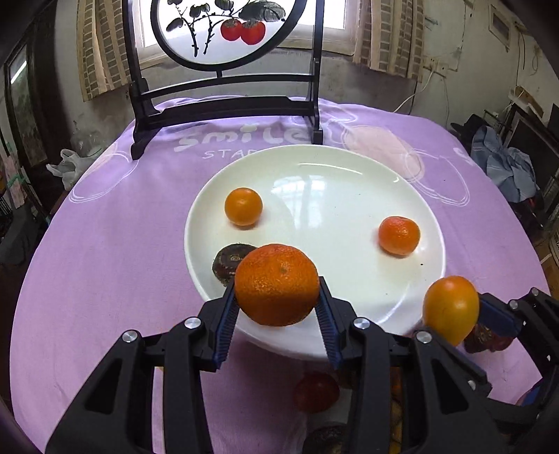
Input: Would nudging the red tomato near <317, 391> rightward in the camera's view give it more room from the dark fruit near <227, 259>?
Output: yes
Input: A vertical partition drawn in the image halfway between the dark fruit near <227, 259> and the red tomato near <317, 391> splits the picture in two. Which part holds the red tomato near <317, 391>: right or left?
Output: right
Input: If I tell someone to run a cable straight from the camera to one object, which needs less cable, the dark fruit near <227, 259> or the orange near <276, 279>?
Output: the orange
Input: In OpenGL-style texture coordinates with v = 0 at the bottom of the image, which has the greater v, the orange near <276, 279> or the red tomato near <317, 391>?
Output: the orange
